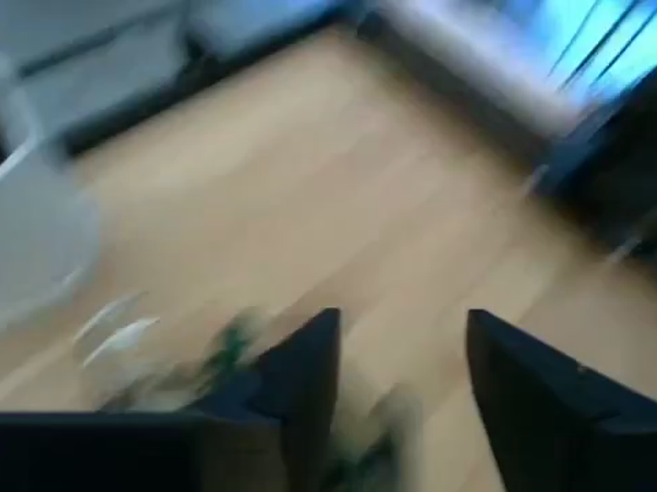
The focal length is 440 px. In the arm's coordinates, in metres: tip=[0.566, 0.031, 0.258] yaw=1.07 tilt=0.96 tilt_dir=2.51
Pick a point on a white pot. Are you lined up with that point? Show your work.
White pot: at (8, 246)
Spot straight below the gripper: (309, 472)
Error right in the image: about -0.200 m
Error up in the image: about 0.106 m
Image right, in the arm's axes = (cos(yaw), sin(yaw)) = (cos(1.07), sin(1.07)) = (0.480, 0.877)
Image up, in the arm's axes = (-sin(yaw), cos(yaw)) = (-0.877, 0.480)
Move = error right * image right + error up * image up = -0.200 * (0.480, 0.877) + 0.106 * (-0.877, 0.480) = (-0.189, -0.125) m
Target = tip + move = (0.566, 0.031) + (-0.189, -0.125) = (0.377, -0.094) m
Distance to move = sqrt((-0.189)^2 + (-0.125)^2) = 0.227 m
Lined up (within 0.02 m)? 0.227 >= 0.02, so no
